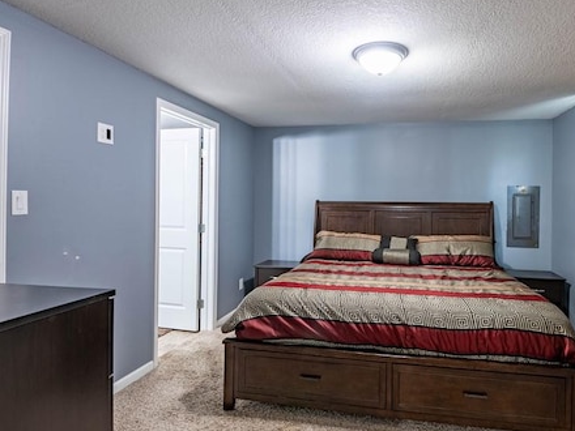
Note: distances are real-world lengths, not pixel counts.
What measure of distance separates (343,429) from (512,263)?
2.94 metres

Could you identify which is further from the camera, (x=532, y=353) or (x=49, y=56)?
(x=49, y=56)

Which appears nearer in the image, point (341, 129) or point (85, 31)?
point (85, 31)

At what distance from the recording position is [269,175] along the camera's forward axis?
4.94 m

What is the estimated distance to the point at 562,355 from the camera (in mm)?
1892

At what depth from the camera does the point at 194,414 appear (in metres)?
2.46

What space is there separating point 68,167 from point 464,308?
2406mm

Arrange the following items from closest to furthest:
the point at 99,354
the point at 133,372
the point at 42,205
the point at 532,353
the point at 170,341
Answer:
the point at 99,354, the point at 532,353, the point at 42,205, the point at 133,372, the point at 170,341

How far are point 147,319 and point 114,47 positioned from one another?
1.90 m

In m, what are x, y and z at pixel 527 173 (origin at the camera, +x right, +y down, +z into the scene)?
(2.61, -0.46, 3.99)

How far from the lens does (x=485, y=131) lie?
13.6 ft

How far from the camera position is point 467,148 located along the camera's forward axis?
4.21m

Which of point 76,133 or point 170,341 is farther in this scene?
point 170,341

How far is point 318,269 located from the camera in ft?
10.8

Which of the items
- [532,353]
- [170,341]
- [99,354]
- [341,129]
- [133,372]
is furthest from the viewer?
[341,129]

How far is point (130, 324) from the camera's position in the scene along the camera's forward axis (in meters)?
2.93

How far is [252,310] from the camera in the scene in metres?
2.46

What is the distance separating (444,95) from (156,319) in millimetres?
3018

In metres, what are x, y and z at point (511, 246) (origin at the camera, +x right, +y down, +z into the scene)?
(2.46, 0.34, 4.06)

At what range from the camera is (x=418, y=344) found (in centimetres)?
213

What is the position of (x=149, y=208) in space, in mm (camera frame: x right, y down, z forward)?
(-1022, -58, 3127)

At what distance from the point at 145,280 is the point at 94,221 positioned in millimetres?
667

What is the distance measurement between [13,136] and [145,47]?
2.95 feet
